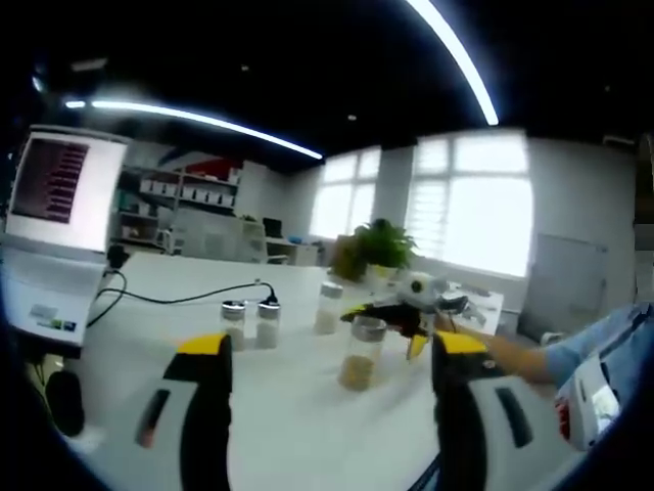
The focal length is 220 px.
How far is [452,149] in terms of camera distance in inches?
91.87

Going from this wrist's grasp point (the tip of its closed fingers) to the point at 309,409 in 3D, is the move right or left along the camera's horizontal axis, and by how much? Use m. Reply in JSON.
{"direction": "left", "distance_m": 0.030}

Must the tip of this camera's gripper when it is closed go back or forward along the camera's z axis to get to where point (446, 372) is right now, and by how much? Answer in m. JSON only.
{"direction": "back", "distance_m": 0.059}

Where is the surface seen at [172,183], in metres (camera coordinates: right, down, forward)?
(-3.597, -1.331, 3.666)

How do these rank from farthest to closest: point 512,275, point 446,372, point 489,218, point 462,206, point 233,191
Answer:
point 233,191
point 462,206
point 489,218
point 512,275
point 446,372

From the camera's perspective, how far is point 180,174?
3751mm

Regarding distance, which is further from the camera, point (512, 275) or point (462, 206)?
point (462, 206)

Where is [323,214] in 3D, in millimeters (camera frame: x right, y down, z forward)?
(-181, -579, 4293)

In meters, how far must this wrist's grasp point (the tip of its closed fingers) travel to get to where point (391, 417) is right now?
0.245

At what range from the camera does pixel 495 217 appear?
189.1 cm

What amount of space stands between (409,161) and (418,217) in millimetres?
877

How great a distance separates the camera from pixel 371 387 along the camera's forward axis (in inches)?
11.99

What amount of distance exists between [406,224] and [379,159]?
1.266 m

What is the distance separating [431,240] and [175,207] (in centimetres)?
498.1

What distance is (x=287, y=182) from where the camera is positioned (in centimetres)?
554.1

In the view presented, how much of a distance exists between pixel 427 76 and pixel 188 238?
2760 millimetres

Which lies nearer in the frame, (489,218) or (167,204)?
(489,218)

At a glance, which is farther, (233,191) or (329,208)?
(233,191)

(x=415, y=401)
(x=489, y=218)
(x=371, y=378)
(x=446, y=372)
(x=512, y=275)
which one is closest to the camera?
(x=446, y=372)

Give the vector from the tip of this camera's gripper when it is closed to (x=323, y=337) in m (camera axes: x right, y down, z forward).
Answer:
(-0.019, 0.178, 0.360)

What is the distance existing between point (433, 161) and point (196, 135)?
5069 millimetres

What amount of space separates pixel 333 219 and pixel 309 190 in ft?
3.875

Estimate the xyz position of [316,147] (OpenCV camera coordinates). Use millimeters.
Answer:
(-341, -2007, 4193)

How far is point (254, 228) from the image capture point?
211.6 cm

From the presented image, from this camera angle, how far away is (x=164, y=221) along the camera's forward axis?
3.617m

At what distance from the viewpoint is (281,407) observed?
0.735 feet

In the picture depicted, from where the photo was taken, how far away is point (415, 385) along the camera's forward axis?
31.1 cm
